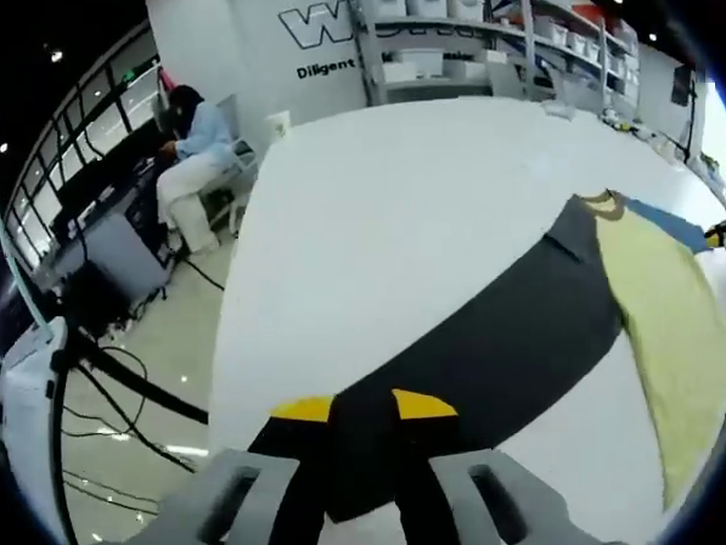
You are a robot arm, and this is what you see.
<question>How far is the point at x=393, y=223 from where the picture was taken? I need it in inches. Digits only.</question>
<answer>12.0</answer>
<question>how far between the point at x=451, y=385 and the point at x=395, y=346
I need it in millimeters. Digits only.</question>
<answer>56</answer>
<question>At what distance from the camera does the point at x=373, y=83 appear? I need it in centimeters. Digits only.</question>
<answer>171.5</answer>
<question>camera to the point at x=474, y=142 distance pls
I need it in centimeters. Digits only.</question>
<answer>44.9</answer>
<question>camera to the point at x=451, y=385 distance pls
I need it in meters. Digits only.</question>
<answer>0.169</answer>
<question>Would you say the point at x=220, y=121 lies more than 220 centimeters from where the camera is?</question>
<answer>No</answer>
